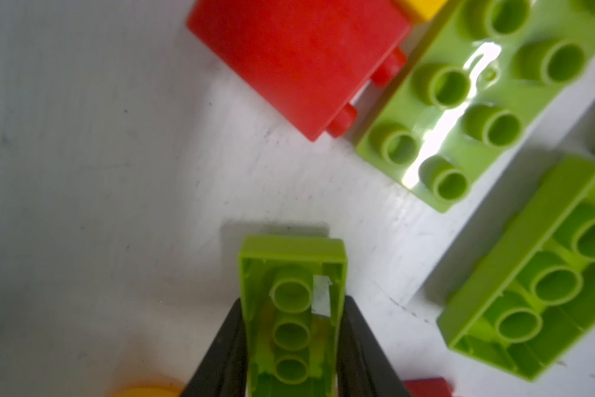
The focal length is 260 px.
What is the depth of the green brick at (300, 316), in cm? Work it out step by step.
Actual size ≈ 3.0 cm
Edge pixels: (243, 316), (341, 316)
Size in pixels = 341 - 243 = 98 px
Distance from the camera = focal length * actual size / size in pixels = 260 * 3.0 / 98 = 8.0 cm
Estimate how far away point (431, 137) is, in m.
0.07
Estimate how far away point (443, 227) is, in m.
0.08
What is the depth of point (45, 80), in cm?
7.9
